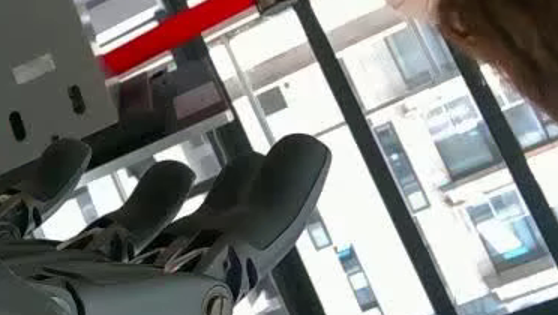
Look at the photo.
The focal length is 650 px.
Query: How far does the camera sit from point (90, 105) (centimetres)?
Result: The camera is 97.5 cm from point (90, 105).
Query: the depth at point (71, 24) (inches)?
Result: Around 38.9 in.
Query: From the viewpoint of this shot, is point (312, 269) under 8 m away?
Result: yes
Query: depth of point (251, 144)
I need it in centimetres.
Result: Looks like 385.5 cm.
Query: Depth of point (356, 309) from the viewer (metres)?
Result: Depth: 3.704 m.
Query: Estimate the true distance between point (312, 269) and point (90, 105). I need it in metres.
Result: 2.905 m or so.
